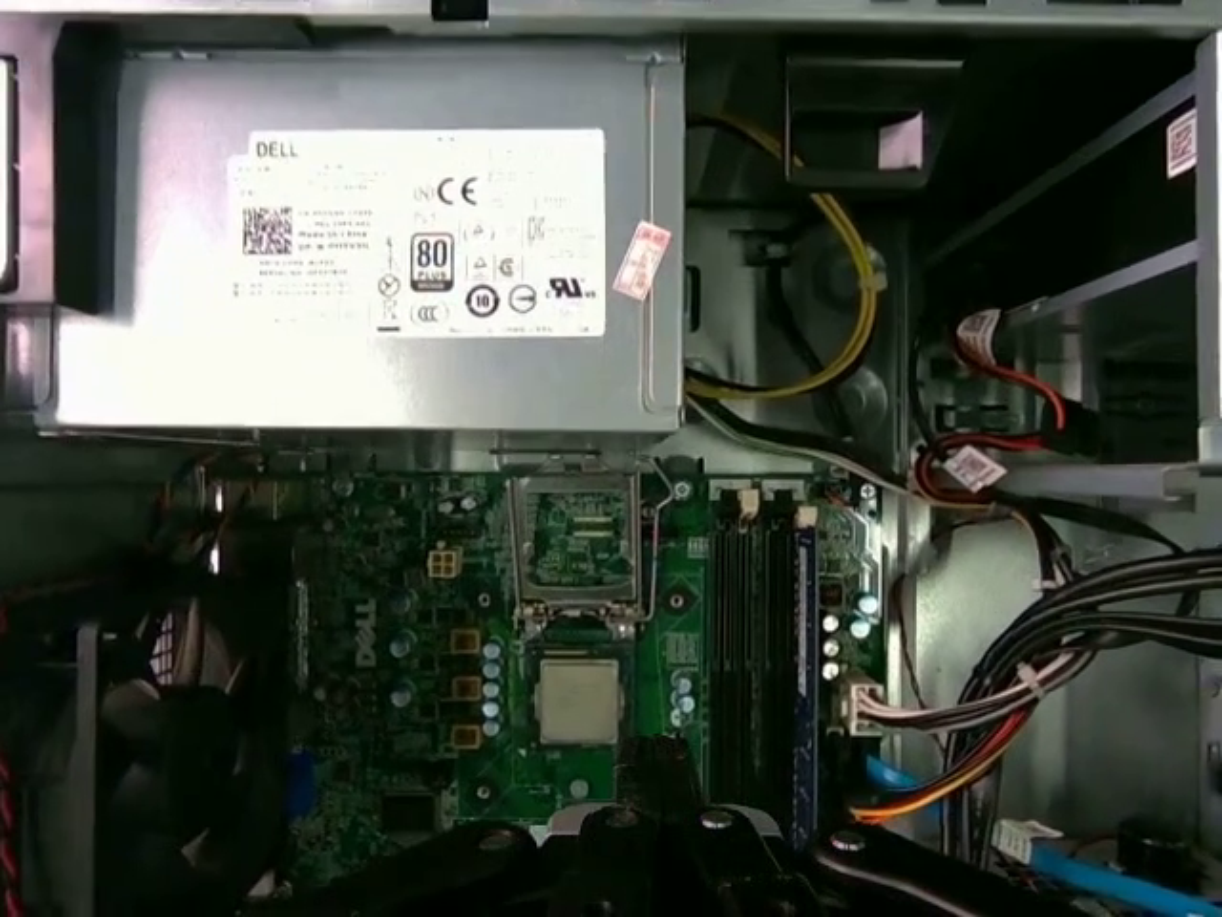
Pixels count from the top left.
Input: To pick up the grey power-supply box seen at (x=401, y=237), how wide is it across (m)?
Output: 0.078 meters
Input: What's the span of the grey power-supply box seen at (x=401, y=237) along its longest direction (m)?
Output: 0.117 meters
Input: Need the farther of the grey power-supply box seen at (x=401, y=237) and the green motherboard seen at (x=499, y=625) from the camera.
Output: The green motherboard
